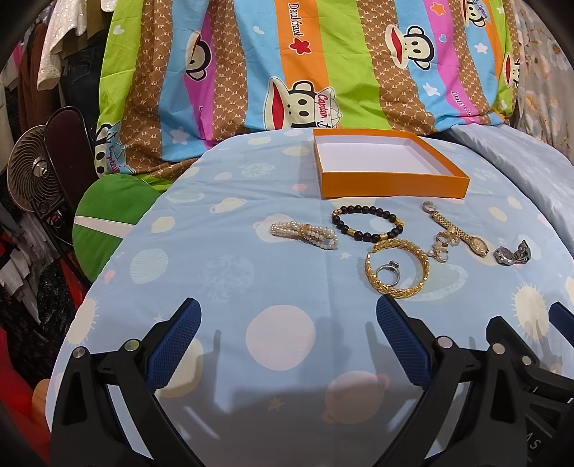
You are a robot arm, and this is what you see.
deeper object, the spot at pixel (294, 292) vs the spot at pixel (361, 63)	The spot at pixel (361, 63)
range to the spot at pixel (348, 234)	8.0 inches
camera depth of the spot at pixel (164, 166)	21.3 inches
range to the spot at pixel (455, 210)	8.4 inches
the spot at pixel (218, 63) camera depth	21.1 inches
